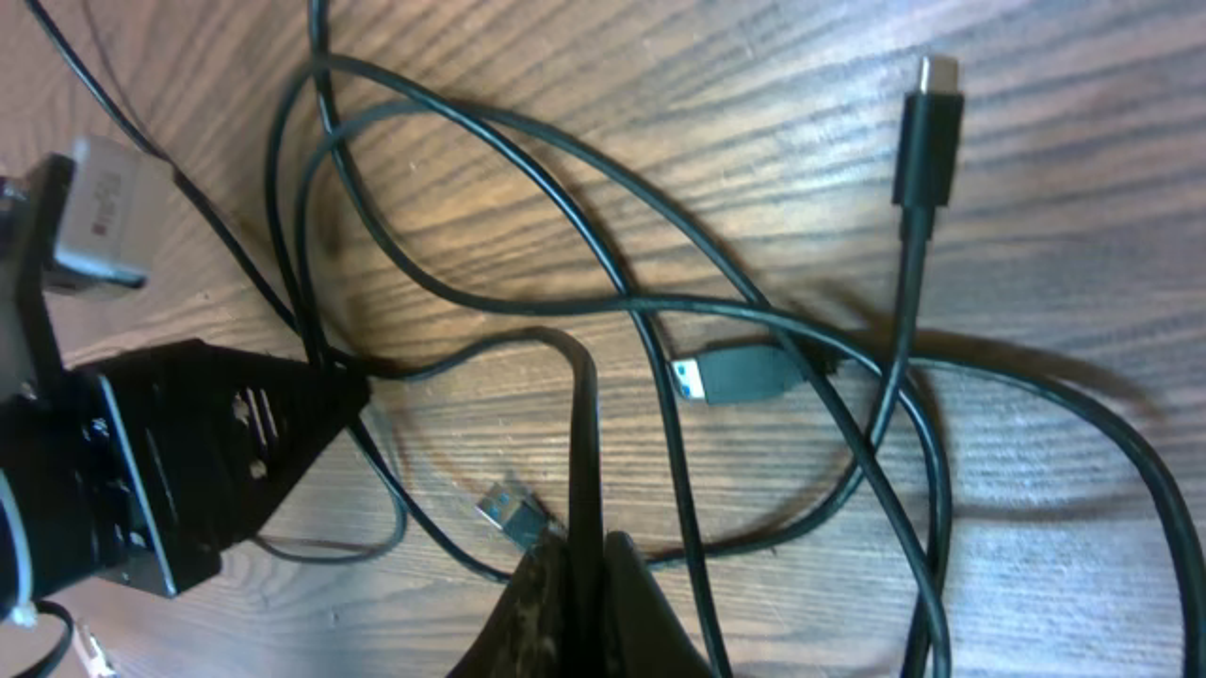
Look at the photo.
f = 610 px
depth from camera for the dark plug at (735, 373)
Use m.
0.167

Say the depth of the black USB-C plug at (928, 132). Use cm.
12.4

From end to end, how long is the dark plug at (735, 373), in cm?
3.9

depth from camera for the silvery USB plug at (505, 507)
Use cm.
24.2

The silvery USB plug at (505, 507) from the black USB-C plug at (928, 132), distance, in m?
0.192

